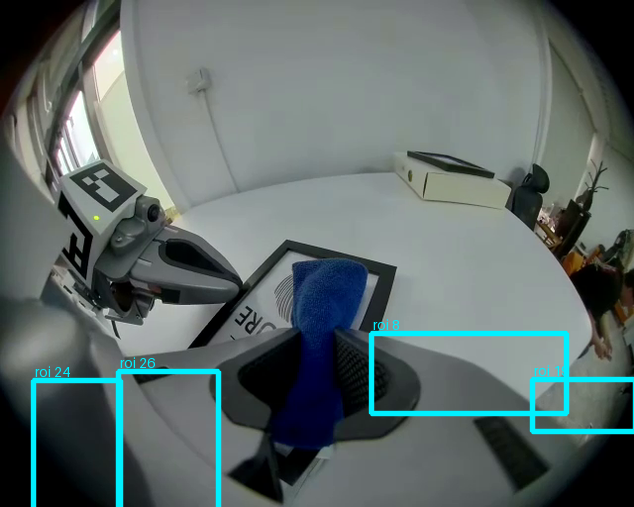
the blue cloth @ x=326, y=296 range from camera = 11.2 centimeters
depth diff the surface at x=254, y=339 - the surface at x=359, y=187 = -28.4 centimeters
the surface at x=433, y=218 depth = 21.8 centimeters
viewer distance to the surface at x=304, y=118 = 41.2 centimeters
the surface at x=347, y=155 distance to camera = 49.9 centimeters
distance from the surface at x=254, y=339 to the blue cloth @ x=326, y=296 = 5.9 centimeters
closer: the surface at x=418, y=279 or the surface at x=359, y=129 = the surface at x=418, y=279
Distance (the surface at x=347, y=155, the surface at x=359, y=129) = 10.5 centimeters
